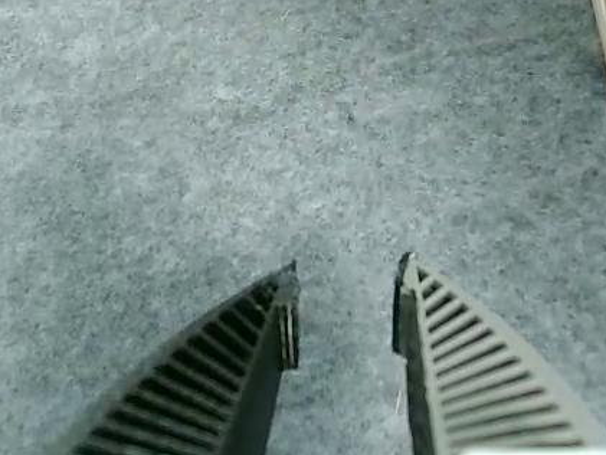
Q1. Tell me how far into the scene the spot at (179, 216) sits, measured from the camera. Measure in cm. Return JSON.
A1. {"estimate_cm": 19.2}

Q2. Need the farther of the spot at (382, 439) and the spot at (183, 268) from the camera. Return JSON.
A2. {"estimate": "spot at (183, 268)"}

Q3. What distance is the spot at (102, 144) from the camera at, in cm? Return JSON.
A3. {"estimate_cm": 21.0}

